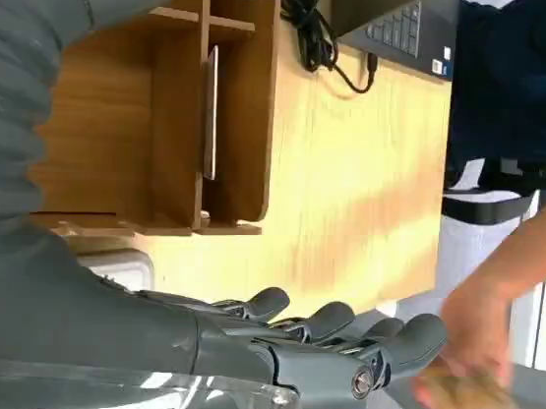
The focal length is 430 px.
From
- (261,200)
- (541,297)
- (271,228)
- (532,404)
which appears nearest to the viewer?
(261,200)

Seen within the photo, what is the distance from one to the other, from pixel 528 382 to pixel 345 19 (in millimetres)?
1057

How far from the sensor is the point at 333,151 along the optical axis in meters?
0.439

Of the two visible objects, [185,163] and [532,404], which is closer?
[185,163]

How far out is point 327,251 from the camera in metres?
0.454

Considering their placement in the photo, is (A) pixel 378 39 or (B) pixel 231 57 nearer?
(B) pixel 231 57

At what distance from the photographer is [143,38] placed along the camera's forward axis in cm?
24.4

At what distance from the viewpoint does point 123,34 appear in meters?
0.240

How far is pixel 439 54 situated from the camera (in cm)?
53.1

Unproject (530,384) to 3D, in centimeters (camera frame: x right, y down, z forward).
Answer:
(65.0, 45.8, 99.1)

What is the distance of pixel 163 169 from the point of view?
23.8 centimetres

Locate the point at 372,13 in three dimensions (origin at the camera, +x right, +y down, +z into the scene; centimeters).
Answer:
(8.0, -15.4, 33.5)

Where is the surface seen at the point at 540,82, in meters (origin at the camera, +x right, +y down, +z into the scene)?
(0.421, -0.194, 0.619)

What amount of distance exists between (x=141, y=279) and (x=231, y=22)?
0.176 m

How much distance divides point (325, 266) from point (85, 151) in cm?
28.4

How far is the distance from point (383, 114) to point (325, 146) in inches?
4.11

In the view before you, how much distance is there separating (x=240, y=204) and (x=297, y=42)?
21.8 centimetres

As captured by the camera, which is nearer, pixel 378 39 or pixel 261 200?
pixel 261 200

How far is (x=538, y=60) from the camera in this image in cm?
61.3

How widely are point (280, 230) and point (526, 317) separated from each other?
9.995 ft

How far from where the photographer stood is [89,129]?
0.237 meters

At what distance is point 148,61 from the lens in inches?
9.77

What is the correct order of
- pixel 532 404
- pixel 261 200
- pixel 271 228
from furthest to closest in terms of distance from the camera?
pixel 532 404, pixel 271 228, pixel 261 200
